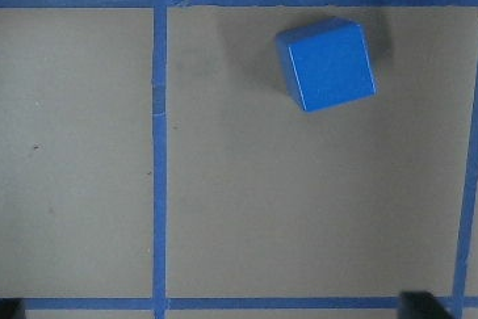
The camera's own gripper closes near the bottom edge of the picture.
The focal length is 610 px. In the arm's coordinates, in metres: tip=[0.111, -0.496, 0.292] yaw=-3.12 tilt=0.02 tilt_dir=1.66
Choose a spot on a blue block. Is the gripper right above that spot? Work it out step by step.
Blue block: at (325, 59)
Where the gripper would land: (179, 113)
Offset right in the picture ~ 0.093 m
Offset up in the picture ~ 0.042 m
Picture right, in the arm's axes = (cos(yaw), sin(yaw)) = (cos(-3.12), sin(-3.12)) = (-1.000, -0.022)
Picture up, in the arm's axes = (-sin(yaw), cos(yaw)) = (0.022, -1.000)
Move = offset right * picture right + offset up * picture up = 0.093 * (-1.000, -0.022) + 0.042 * (0.022, -1.000) = (-0.092, -0.044) m
Target = tip + move = (0.111, -0.496) + (-0.092, -0.044) = (0.019, -0.540) m
Distance to move = sqrt((-0.092)**2 + (-0.044)**2) = 0.102 m
Lined up (within 0.02 m)? 0.102 >= 0.02, so no
